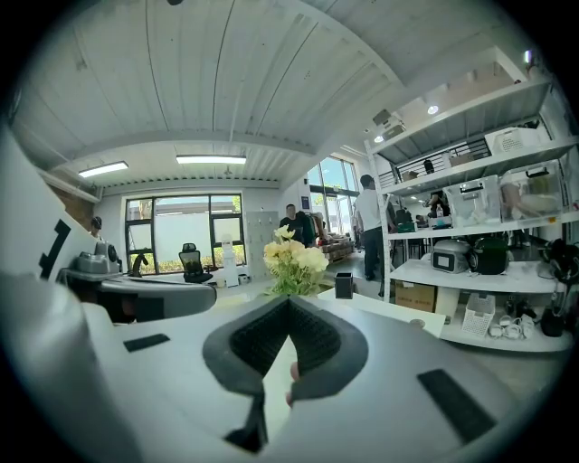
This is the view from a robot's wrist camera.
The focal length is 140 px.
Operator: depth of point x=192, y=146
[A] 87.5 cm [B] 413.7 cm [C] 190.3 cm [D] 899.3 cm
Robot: [C] 190.3 cm
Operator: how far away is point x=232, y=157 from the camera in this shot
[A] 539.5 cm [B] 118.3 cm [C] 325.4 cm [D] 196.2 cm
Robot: [D] 196.2 cm
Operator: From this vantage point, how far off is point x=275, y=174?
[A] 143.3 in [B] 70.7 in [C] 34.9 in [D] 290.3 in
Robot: [A] 143.3 in
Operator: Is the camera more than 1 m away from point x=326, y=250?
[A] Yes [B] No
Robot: [A] Yes
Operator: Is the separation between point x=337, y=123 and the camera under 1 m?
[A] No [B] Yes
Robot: [A] No
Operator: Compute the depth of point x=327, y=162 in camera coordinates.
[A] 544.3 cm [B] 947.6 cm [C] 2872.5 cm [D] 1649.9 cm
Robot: [A] 544.3 cm
